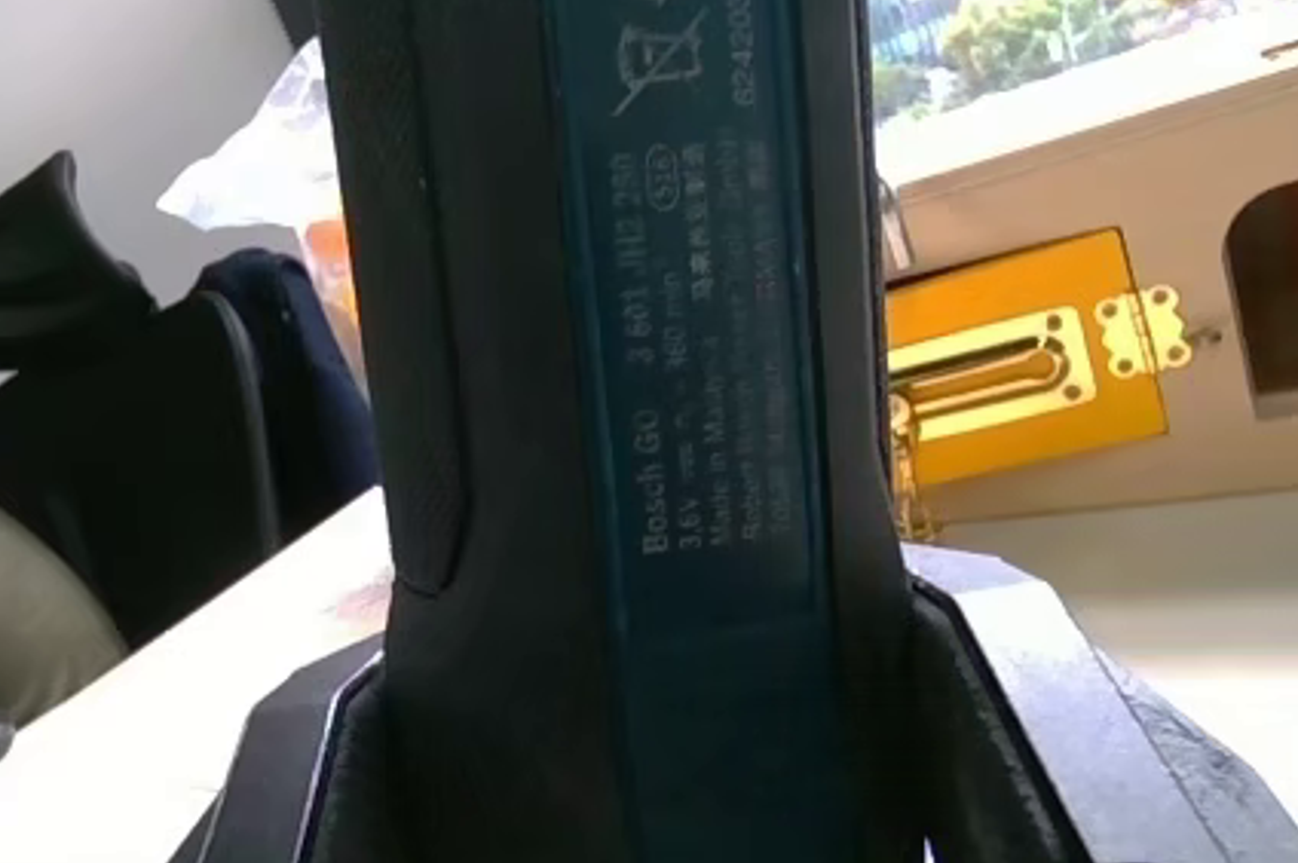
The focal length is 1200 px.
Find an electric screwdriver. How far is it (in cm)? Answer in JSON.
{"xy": [601, 59], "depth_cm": 6.2}
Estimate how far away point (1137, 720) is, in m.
0.07
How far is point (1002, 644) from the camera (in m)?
0.07
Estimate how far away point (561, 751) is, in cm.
7.4
